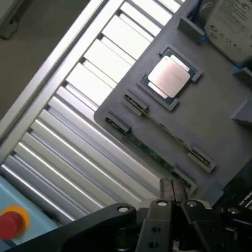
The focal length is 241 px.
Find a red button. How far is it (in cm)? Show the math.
Pixel: (9, 224)
Edges: (1, 215), (16, 235)
Size in the image = √((16 - 1)² + (235 - 215)²) = 25 px
Actual size ≈ 2.8 cm
Distance from the camera = focal length × actual size / size in the image = 241 × 2.8 / 25 = 27.0 cm
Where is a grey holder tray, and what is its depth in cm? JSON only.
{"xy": [225, 135], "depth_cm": 31.2}
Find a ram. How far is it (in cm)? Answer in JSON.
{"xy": [152, 152], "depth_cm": 31.0}
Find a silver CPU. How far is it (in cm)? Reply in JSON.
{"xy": [169, 76], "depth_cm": 29.6}
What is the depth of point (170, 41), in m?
0.309
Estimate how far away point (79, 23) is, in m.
0.318
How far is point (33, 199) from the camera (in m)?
0.332
